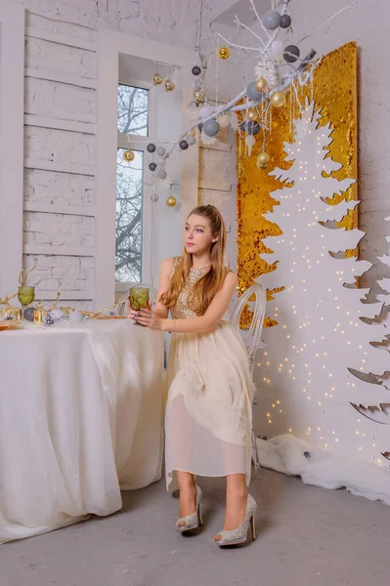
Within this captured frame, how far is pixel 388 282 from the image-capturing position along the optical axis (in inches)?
113

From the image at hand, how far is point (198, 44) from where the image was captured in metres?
4.14

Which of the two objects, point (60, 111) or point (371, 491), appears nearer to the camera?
point (371, 491)

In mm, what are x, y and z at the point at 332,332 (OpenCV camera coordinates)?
(717, 206, 3078)

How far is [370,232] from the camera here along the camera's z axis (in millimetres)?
3170

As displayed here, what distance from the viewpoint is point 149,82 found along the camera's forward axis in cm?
422

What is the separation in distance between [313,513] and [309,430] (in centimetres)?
67

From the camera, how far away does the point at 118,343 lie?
2492 mm

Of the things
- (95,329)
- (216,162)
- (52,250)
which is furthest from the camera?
(216,162)

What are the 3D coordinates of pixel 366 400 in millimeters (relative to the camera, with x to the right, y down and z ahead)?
(833, 526, 2881)

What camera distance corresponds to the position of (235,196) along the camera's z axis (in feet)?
14.0

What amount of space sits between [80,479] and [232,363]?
2.49 ft

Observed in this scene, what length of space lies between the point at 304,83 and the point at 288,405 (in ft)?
5.89

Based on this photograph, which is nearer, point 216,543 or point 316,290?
point 216,543

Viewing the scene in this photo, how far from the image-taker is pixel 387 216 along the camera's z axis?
10.1ft

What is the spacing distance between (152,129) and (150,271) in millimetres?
1017

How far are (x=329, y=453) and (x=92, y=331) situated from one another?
1444 mm

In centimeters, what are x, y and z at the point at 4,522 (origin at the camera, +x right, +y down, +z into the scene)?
(-69, 83, 215)

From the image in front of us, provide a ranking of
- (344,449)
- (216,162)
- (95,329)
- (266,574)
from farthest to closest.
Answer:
(216,162), (344,449), (95,329), (266,574)

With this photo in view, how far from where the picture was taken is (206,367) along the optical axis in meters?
2.47

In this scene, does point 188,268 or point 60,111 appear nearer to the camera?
point 188,268

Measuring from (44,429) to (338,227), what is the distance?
6.05ft

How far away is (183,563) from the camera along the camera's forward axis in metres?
2.04
